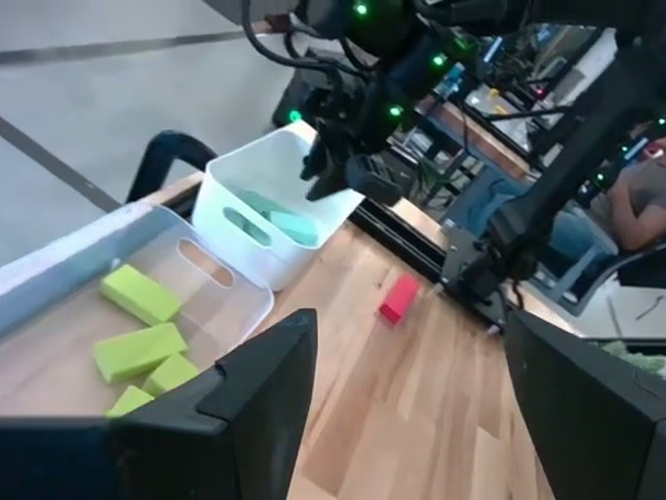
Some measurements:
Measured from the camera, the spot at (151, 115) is 2079 mm away.
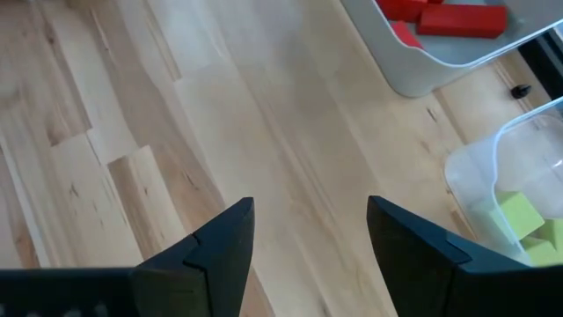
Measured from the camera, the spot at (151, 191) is 265 mm away.
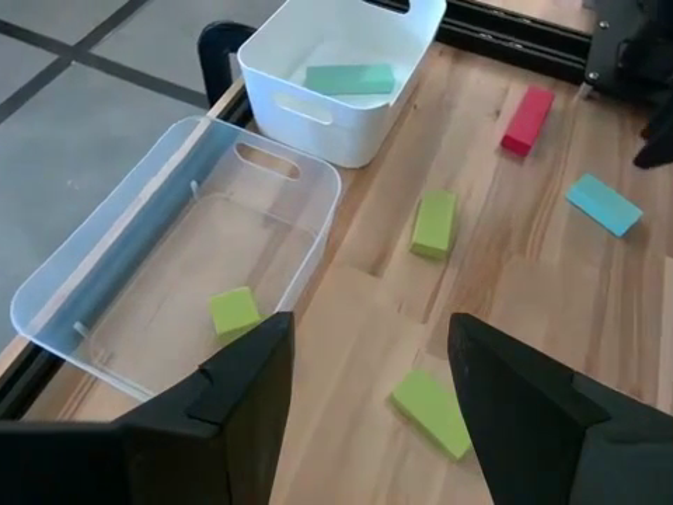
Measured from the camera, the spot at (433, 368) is 329 mm away.
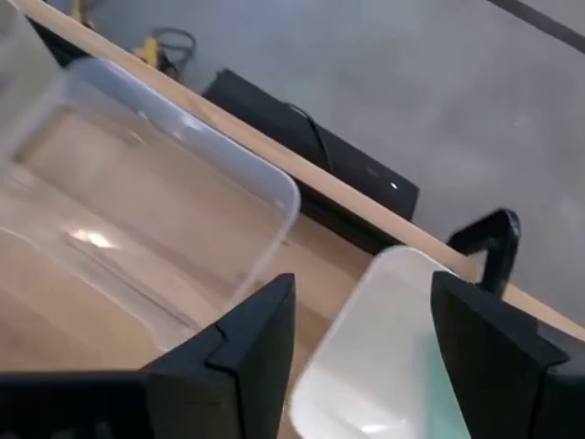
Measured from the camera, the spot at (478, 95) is 1335 mm away.
